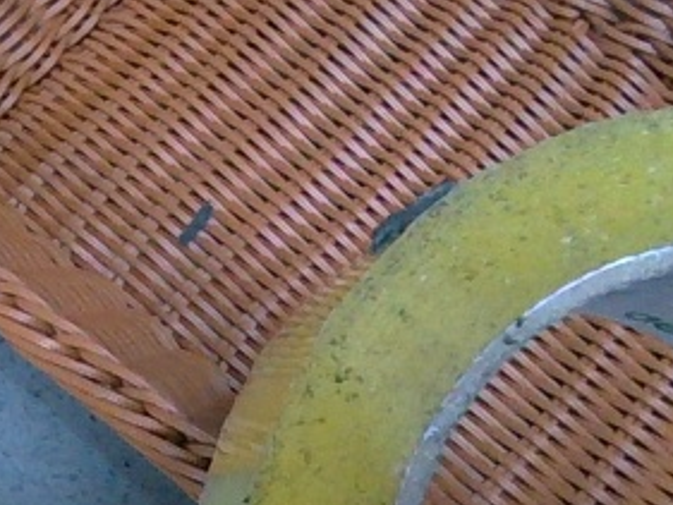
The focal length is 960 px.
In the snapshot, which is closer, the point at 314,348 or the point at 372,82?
the point at 314,348

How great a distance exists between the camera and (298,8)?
1.110ft

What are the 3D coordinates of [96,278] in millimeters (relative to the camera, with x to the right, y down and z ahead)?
(-73, 8, 288)

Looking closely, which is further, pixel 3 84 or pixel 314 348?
pixel 3 84

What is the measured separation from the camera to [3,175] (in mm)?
310

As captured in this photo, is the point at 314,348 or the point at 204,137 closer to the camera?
the point at 314,348

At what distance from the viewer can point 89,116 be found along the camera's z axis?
31.9cm

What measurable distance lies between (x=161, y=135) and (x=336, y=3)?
76mm

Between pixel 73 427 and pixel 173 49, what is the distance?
133mm

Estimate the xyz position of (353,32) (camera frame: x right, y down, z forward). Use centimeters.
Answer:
(0.4, -7.2, 33.4)

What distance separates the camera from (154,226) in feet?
0.99

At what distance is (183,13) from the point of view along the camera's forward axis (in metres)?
0.34

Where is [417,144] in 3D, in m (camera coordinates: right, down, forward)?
(0.025, -0.033, 0.315)

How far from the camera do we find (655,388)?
280mm

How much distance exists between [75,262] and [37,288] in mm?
58

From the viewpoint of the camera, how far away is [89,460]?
0.28m

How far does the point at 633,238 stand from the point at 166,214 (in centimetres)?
21.8

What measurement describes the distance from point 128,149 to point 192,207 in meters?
0.03

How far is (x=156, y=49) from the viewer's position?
33.2cm

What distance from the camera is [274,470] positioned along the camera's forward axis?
3.55 inches

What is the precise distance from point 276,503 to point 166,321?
203 mm
